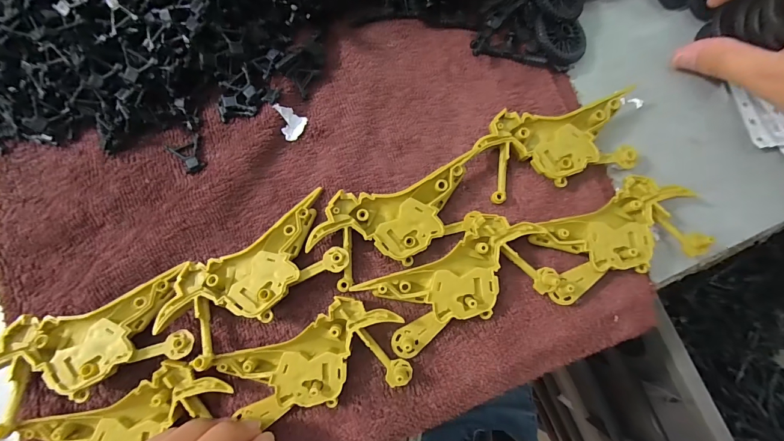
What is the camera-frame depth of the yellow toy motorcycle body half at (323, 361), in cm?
18.1
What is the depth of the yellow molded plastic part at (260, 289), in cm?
18.4
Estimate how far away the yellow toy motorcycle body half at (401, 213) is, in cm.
19.5
